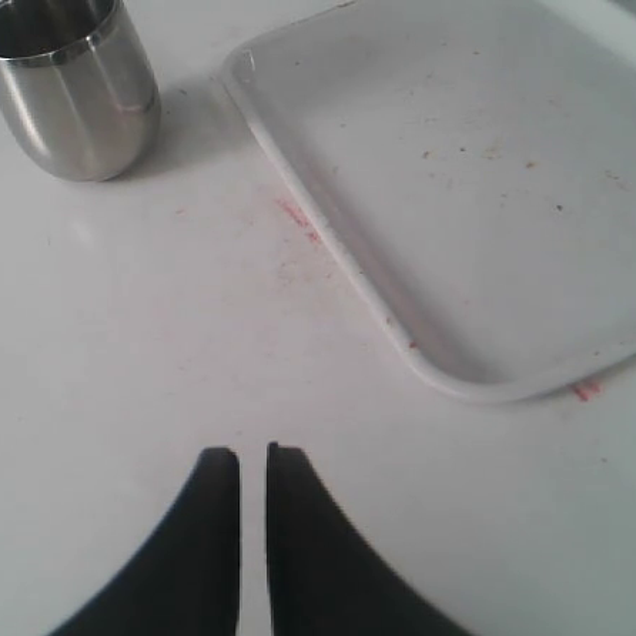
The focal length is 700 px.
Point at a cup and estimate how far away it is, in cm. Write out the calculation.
Position in the image: (70, 89)
Opposite edges: (2, 113), (144, 51)
Span in pixels = sqrt((144 - 2)^2 + (113 - 51)^2) = 155 px
Real span ≈ 10.0 cm
Depth = focal length * real span / span in pixels = 700 * 10.0 / 155 = 45.2 cm
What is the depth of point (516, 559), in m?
0.276
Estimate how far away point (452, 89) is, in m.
0.498
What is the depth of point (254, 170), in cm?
47.5
